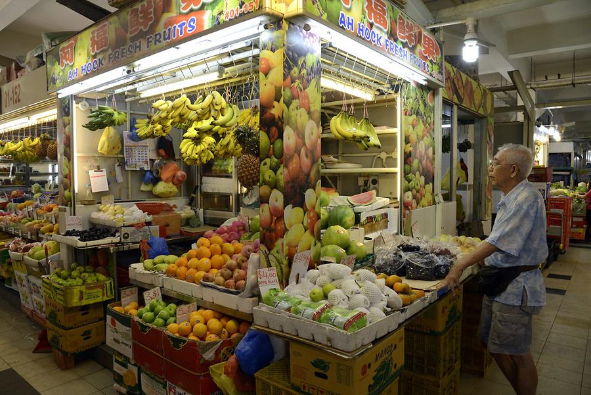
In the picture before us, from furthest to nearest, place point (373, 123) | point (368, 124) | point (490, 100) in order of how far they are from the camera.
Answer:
point (490, 100) → point (373, 123) → point (368, 124)

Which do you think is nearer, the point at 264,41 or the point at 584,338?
the point at 264,41

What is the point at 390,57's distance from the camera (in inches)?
133

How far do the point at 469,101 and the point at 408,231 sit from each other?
114 inches

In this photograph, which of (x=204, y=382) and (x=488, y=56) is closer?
(x=204, y=382)

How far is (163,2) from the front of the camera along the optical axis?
10.4 ft

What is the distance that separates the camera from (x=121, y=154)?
18.7 feet

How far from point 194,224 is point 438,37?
4.12m

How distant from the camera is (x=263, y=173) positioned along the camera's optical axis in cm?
267

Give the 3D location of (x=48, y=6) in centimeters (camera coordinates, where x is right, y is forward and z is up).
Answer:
(-371, 619, 286)

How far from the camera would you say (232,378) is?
8.19 ft

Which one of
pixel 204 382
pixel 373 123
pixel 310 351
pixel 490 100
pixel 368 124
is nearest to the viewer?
pixel 310 351

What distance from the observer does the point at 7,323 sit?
5.21 meters

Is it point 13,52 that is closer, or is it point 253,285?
point 253,285

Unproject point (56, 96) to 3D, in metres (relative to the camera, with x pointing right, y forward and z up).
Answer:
(-2.81, 4.84, 1.19)

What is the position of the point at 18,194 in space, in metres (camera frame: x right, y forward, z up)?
(-5.73, 8.50, 0.07)

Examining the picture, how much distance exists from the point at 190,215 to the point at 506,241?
439 cm

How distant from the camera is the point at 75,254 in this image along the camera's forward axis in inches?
181

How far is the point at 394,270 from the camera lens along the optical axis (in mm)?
3154

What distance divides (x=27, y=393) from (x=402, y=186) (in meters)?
3.98

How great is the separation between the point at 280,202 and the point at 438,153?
3.09m

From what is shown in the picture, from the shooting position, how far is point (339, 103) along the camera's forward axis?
4836 mm

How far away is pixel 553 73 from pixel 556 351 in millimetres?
9034
